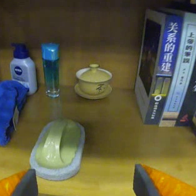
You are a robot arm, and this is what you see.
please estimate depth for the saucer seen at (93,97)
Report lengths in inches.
18.6 in.

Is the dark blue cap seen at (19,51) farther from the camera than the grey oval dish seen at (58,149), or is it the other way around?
The dark blue cap.

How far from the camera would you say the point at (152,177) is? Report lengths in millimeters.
133 mm.

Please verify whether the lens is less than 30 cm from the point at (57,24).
No.

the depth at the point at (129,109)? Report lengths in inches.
17.8 in.

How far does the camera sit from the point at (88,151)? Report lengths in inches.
13.1 in.

